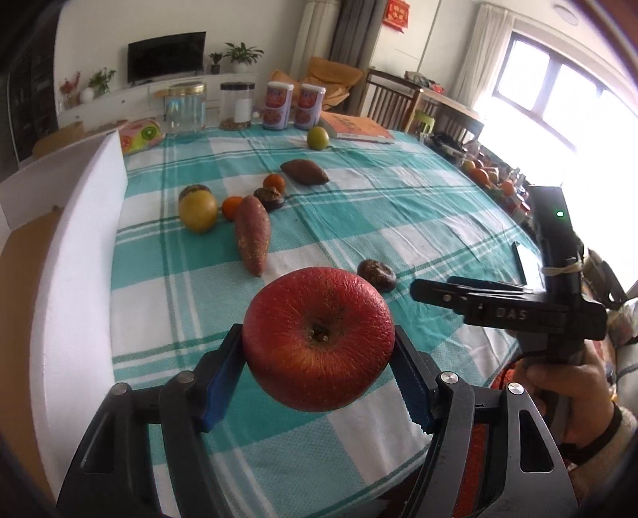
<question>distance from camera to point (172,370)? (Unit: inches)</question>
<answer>6.5</answer>
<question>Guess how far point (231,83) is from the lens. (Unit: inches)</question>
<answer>17.2</answer>
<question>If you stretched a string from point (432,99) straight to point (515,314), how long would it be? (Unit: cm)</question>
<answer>331.4</answer>
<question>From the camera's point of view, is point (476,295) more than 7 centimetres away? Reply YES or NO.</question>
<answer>YES</answer>
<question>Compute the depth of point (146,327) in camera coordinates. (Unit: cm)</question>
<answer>18.3</answer>
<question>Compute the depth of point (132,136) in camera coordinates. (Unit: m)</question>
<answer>0.356</answer>
